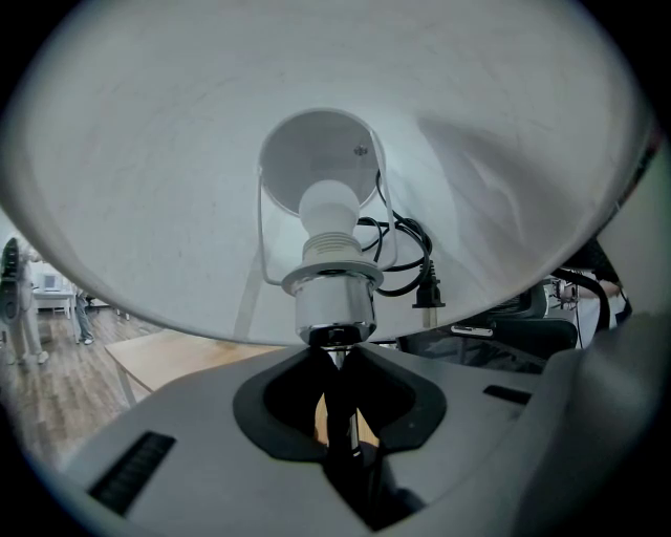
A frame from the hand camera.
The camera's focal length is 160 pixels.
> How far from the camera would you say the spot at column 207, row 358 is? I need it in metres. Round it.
0.54m
